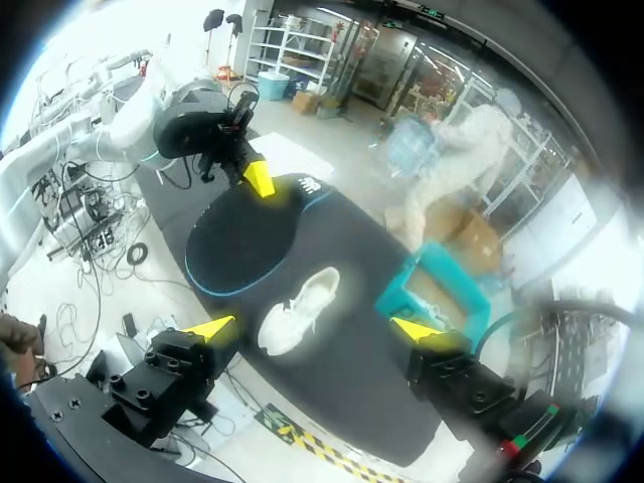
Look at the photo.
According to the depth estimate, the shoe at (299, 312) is 49 cm from the camera.
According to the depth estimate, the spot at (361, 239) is 80 cm from the camera.
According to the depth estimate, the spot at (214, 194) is 74 cm from the camera.
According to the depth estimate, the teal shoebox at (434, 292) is 74 cm from the camera.
